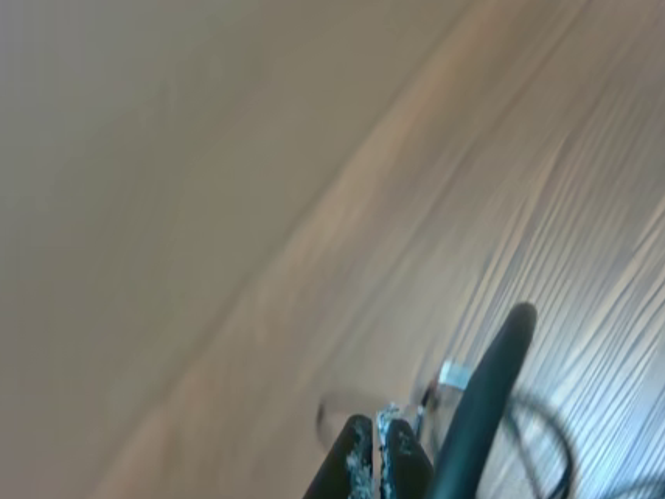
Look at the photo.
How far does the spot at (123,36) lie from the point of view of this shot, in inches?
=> 18 in.
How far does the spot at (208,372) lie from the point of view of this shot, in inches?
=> 24 in.
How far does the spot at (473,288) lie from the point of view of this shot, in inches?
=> 20 in.
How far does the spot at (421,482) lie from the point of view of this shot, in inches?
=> 3 in.
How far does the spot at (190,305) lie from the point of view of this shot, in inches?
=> 24 in.
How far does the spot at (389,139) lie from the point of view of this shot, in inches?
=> 26 in.
